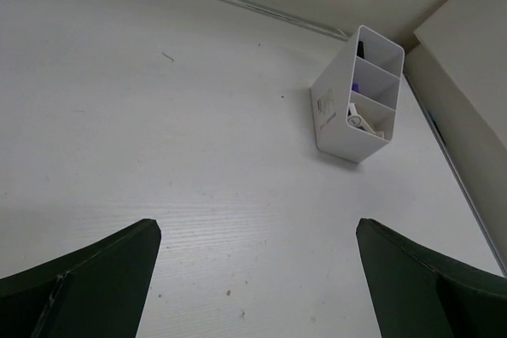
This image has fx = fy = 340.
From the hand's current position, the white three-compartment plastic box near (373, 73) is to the right.
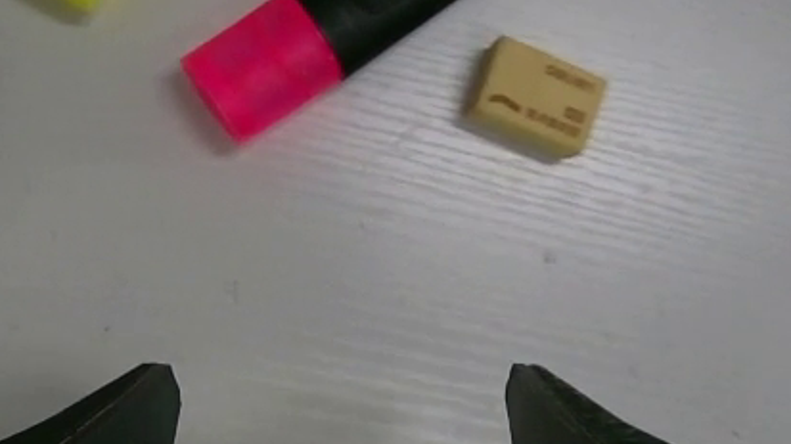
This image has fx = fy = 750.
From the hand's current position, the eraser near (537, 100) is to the right.
